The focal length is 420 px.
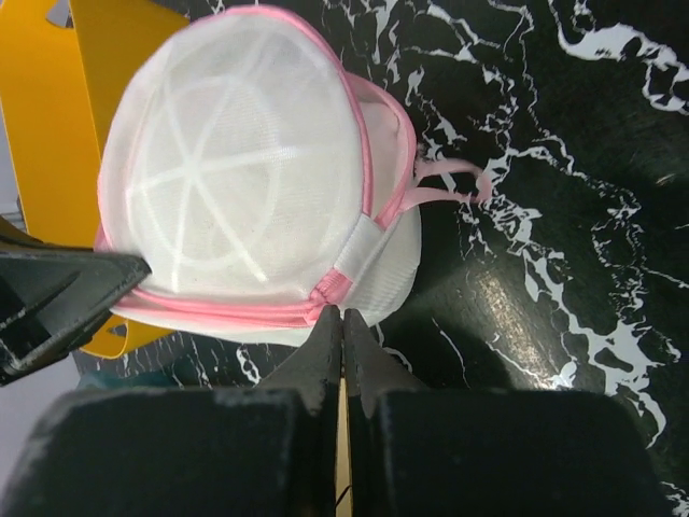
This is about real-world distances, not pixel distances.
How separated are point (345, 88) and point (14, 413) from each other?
2.971 feet

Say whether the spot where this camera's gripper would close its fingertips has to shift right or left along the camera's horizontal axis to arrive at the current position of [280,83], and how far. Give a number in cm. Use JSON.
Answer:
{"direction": "left", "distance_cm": 2.7}

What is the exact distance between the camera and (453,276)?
27.2cm

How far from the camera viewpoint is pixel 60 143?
0.45 m

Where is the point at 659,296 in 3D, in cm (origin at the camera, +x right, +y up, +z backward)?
(15.3, -1.6, -20.5)

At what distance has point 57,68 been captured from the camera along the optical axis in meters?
0.43

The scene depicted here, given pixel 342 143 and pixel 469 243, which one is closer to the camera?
pixel 342 143

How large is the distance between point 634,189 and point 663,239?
0.03m

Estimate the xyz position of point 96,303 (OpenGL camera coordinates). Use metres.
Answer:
(-0.138, -0.022, -0.228)

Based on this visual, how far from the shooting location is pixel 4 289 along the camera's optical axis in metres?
0.22

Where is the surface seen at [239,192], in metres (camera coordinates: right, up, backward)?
(-0.047, 0.030, -0.180)

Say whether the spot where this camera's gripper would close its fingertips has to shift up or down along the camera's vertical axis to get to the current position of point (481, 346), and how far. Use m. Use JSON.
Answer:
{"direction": "down", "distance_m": 0.034}

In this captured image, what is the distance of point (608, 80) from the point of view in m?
0.20

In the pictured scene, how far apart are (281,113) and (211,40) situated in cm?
6.0

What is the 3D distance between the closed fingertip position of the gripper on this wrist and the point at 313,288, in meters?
0.03

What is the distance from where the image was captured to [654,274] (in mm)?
204

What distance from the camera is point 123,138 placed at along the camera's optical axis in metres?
0.22

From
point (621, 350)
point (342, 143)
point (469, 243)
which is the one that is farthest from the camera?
point (469, 243)

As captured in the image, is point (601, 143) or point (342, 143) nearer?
point (342, 143)

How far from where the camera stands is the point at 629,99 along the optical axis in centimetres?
19.8

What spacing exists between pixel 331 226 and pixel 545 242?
13.4cm

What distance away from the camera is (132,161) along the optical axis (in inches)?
8.49

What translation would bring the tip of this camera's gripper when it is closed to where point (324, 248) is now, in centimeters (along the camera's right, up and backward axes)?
(-0.8, 2.5, -2.0)

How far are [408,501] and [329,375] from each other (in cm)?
5.8

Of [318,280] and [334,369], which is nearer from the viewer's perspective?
[334,369]

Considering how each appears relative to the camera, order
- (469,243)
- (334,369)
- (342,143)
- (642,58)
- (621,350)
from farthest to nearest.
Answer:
1. (469,243)
2. (621,350)
3. (642,58)
4. (342,143)
5. (334,369)

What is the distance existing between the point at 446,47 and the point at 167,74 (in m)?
0.16
